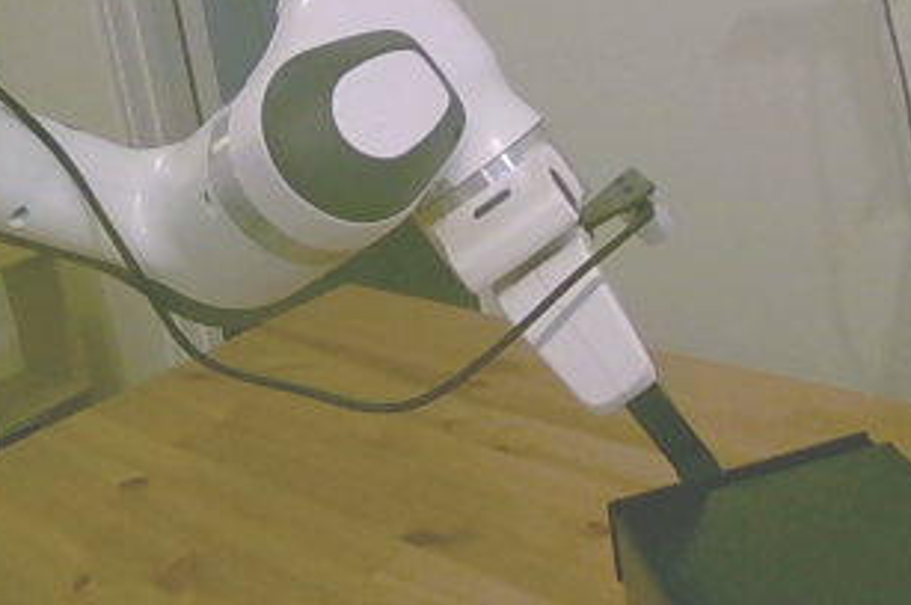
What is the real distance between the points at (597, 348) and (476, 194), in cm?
10.3
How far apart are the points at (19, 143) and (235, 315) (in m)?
0.134
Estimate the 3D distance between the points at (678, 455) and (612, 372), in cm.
12.2
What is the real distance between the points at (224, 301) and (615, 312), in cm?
19.4
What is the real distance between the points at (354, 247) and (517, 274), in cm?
7.8
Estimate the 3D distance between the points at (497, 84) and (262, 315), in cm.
17.0
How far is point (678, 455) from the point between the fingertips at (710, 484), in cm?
3.2
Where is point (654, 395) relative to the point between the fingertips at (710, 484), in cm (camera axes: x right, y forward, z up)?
-3.4, -2.4, 5.4
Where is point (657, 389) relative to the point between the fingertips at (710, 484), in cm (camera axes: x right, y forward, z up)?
-3.2, -2.5, 5.8
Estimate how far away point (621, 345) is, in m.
0.534
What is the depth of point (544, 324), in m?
0.536
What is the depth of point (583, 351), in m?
0.535
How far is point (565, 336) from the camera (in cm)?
53.5
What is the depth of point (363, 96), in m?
0.519
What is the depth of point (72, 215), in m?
0.541
